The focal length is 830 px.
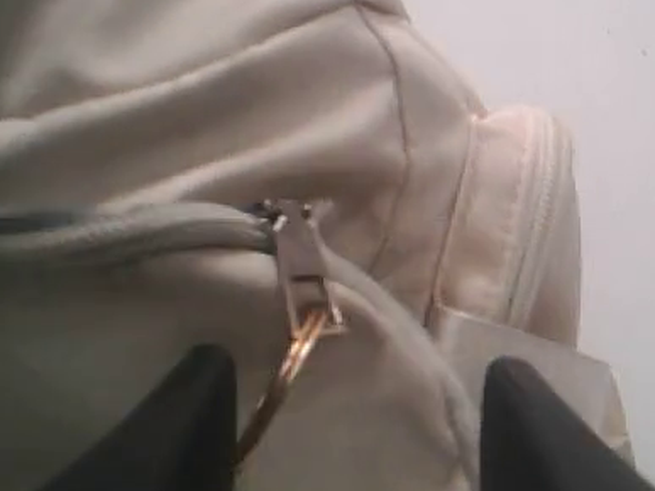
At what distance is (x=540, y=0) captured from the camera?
0.374 meters

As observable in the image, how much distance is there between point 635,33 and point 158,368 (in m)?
0.313

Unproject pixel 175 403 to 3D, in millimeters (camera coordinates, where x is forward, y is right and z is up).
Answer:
(99, -18, -18)

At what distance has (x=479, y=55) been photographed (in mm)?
354

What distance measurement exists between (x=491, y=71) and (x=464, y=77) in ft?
0.047

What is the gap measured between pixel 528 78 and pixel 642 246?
9.0 centimetres

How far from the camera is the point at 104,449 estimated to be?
0.293 feet

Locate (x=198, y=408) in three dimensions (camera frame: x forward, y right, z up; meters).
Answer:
(0.098, -0.015, -0.019)

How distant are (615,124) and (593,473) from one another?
0.317 metres

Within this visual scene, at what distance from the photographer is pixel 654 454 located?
0.345m

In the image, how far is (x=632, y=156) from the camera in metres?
0.375

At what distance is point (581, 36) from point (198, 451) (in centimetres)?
33.4

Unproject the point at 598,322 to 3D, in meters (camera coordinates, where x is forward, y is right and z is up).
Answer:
(0.348, 0.113, -0.032)

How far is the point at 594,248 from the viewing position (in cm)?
35.6

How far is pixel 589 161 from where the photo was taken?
0.364m

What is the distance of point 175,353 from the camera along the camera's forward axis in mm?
171

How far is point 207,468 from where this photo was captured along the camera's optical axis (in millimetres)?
101
